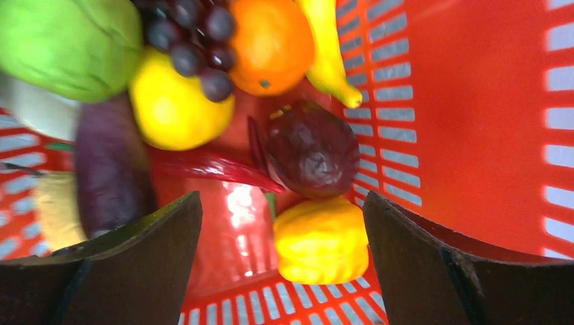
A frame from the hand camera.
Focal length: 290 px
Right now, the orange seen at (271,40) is 12.1 centimetres from the gripper tips.
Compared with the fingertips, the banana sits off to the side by 3.5 centimetres right.
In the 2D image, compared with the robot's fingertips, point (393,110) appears higher.
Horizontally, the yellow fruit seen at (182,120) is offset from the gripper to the left.
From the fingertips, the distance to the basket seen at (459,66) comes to 11.9 centimetres.
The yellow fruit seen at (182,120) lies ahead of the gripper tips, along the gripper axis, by 6.4 centimetres.
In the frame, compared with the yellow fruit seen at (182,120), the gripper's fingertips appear lower.
